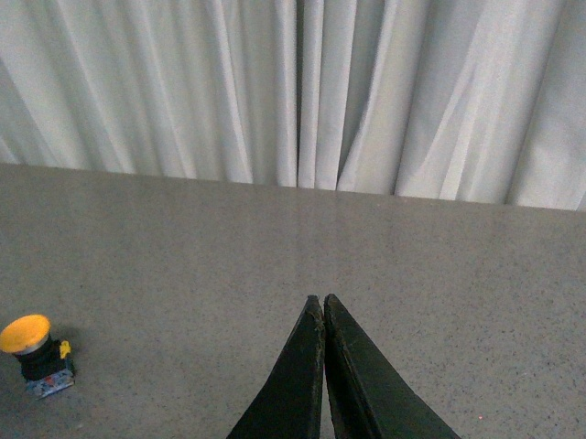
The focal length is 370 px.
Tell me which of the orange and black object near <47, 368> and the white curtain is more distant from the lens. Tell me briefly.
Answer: The white curtain.
